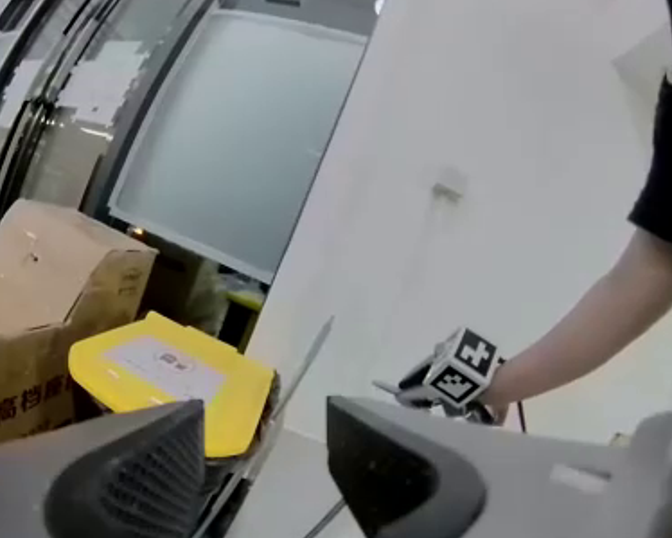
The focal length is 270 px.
Comparing point (504, 292) with point (191, 74), the nearer to the camera is point (504, 292).
Comparing how far point (410, 353) and point (130, 128) are from the camera, the nearer is point (410, 353).
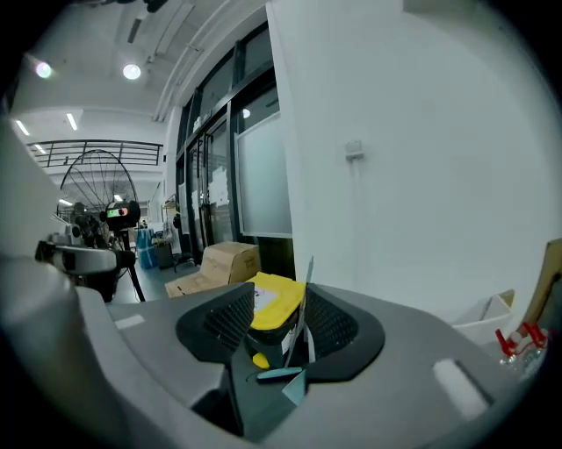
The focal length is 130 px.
Comparing point (235, 304) with point (358, 224), the nearer to the camera is point (235, 304).
Comparing how far point (237, 304) and point (295, 328) are from the camera, the nearer is point (237, 304).
